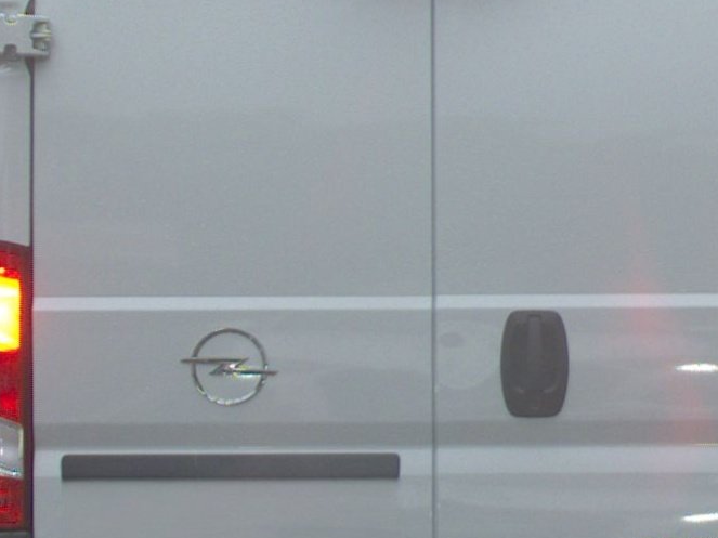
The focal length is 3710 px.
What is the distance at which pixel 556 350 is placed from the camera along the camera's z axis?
302 inches

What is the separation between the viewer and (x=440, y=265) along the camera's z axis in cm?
776

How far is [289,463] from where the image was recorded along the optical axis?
25.3ft

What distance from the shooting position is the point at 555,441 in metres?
7.71

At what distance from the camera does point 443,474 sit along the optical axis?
7.76m

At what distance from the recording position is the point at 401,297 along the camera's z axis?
7.73 m

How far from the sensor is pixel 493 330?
304 inches
